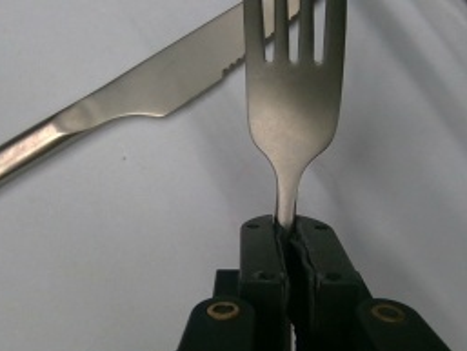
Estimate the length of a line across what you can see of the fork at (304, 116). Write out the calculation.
Physical span ≈ 1.9 cm
Endpoints: (249, 116), (337, 116)
Span in pixels = 337 - 249 = 88 px
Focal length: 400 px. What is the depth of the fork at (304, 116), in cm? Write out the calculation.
Distance from the camera = focal length × physical span / span in pixels = 400 × 1.9 / 88 = 8.6 cm
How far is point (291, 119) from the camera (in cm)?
8.8
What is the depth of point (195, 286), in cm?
13.9
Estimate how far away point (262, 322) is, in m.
0.074
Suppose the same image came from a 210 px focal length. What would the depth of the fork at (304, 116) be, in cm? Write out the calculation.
Distance from the camera = focal length × physical span / span in pixels = 210 × 1.9 / 88 = 4.5 cm
